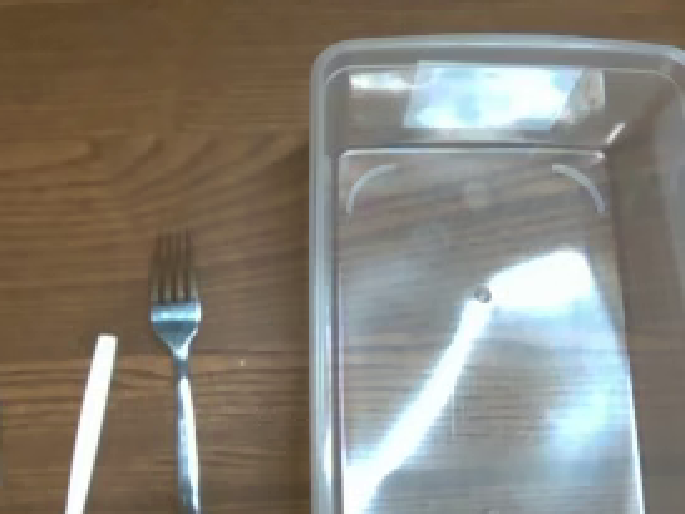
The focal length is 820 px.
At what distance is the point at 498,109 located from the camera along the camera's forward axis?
42.3 centimetres

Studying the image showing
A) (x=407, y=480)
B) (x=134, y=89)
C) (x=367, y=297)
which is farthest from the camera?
(x=134, y=89)

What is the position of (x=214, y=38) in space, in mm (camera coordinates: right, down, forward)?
(-73, -126, 484)

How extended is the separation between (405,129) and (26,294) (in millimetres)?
219

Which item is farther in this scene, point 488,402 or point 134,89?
point 134,89

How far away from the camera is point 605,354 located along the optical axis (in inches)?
17.20

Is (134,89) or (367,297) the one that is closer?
(367,297)

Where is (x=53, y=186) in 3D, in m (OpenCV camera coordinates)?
(-0.156, -0.038, 0.456)

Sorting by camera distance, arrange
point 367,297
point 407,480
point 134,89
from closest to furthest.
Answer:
point 407,480
point 367,297
point 134,89

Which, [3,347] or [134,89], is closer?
[3,347]

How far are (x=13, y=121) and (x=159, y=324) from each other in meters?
0.144

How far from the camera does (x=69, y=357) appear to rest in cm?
43.0

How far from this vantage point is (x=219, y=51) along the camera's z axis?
0.482 meters

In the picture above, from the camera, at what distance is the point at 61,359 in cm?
42.9

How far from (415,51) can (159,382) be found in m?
0.211

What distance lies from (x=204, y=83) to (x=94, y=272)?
0.406ft

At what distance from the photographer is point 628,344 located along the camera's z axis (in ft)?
1.440

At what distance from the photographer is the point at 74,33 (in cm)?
48.3

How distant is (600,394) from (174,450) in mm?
227

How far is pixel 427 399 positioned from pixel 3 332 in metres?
0.224

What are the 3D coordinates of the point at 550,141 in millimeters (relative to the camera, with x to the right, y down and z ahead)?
(119, -65, 462)

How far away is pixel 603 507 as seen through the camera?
0.414m

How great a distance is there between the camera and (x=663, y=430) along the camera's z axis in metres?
0.426
